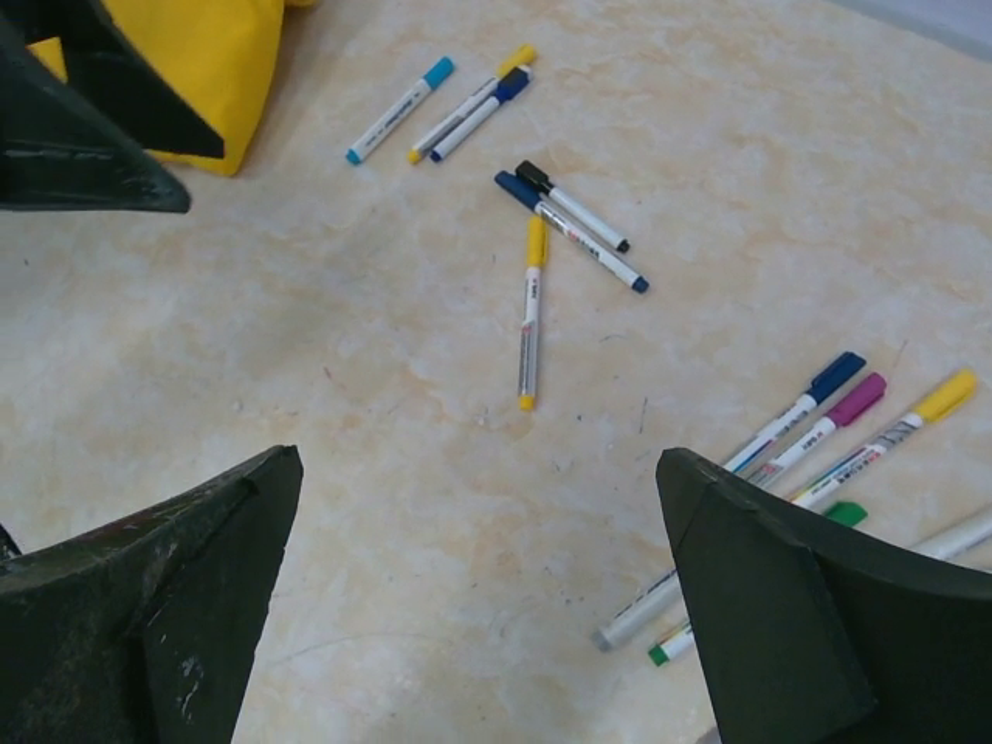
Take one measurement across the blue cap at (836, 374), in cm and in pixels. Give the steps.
True size ≈ 3.8 cm
Edge pixels: (812, 396), (858, 355)
Apparent size = √((858 - 812)² + (396 - 355)²) = 62 px
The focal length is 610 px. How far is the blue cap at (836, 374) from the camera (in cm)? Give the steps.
Distance = focal length · true size / apparent size = 610 · 3.8 / 62 = 37.4 cm
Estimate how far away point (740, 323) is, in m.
0.389
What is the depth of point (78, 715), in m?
0.070
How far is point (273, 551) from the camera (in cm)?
13.3
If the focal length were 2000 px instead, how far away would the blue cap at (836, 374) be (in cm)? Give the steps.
Distance = focal length · true size / apparent size = 2000 · 3.8 / 62 = 122.6 cm
